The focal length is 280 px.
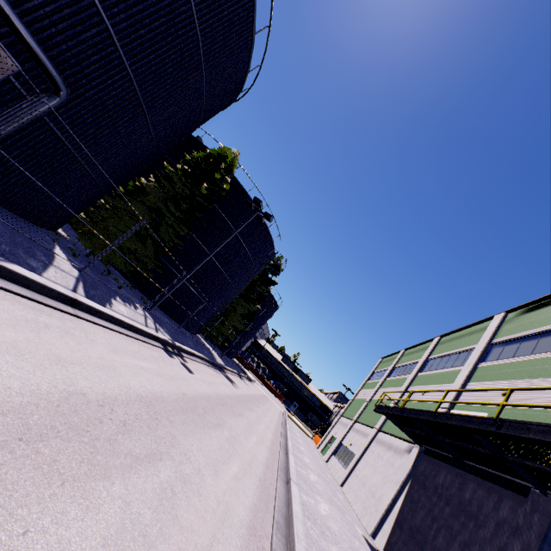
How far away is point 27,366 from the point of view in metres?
3.87

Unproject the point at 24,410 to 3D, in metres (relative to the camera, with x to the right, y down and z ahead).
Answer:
(-2.91, 1.56, 3.20)

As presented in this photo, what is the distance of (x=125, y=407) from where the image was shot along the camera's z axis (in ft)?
16.8

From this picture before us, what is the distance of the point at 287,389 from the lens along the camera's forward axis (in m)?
78.6

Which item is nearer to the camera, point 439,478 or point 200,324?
point 439,478

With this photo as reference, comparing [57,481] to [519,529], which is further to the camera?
[519,529]

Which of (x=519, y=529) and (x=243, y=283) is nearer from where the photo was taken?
(x=519, y=529)

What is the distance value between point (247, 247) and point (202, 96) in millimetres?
14566

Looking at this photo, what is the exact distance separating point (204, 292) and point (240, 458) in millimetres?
18225

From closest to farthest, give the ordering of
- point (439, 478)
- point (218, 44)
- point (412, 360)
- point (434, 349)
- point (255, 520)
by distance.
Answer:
1. point (255, 520)
2. point (218, 44)
3. point (439, 478)
4. point (434, 349)
5. point (412, 360)

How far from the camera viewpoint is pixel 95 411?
4.27 meters

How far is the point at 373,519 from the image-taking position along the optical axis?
14078 mm

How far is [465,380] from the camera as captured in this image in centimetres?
1600

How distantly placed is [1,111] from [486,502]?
63.7ft

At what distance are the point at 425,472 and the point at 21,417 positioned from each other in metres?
16.7

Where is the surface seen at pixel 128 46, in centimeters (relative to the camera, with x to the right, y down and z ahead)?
(-472, -737, 885)

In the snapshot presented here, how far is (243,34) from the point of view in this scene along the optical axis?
1188cm

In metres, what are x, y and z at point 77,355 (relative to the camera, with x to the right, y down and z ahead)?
(-3.81, 1.53, 5.29)

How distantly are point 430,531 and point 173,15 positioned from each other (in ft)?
69.0

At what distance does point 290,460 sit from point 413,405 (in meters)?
12.2

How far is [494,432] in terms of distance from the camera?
22.0ft

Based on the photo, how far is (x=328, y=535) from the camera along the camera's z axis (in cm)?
909

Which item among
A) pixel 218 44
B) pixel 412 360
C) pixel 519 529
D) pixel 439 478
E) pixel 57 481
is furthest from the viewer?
pixel 412 360
